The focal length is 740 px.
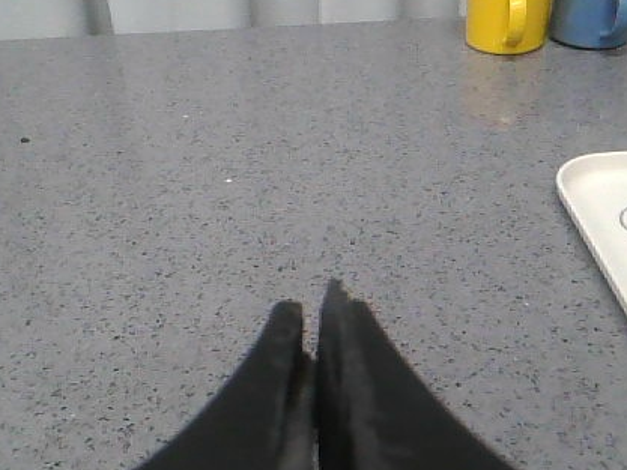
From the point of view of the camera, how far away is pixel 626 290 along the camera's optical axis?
346 millimetres

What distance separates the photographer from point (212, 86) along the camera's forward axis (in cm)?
59.2

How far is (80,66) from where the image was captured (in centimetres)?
63.7

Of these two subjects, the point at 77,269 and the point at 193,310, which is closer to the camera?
the point at 193,310

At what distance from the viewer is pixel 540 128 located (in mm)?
506

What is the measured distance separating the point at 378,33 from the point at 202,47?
162 millimetres

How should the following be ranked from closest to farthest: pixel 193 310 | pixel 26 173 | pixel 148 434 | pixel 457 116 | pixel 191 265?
pixel 148 434 → pixel 193 310 → pixel 191 265 → pixel 26 173 → pixel 457 116

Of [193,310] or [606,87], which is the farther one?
[606,87]

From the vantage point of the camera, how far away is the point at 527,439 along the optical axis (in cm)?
29.9

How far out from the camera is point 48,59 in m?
0.653

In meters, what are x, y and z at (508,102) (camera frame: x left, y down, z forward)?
(-0.145, -0.098, 0.541)

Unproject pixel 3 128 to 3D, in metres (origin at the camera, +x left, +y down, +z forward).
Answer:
(0.229, -0.079, 0.547)

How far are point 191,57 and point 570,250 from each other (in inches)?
15.23

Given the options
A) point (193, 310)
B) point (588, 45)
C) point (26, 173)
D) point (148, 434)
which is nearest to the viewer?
point (148, 434)

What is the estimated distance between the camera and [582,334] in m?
0.343

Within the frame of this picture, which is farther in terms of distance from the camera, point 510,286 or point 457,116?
point 457,116

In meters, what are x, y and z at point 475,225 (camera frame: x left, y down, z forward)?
(-0.092, -0.005, 0.416)

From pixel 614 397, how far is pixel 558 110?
0.272m

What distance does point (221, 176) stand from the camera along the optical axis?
47.5 centimetres

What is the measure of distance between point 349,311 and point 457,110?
44.5cm

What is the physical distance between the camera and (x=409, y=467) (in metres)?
0.073

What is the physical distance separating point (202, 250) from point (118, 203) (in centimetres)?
7.8

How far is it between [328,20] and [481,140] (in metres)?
0.271
